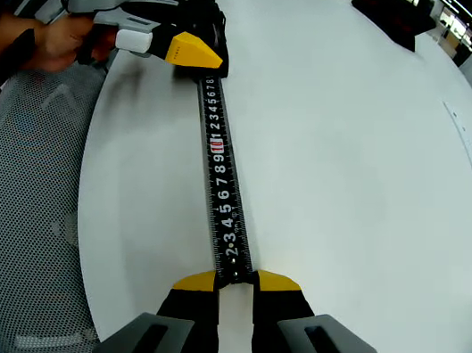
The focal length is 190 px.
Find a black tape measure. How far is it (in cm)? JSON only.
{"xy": [233, 266], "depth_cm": 10.5}
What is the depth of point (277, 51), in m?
0.190
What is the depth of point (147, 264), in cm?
13.1
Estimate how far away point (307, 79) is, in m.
0.172
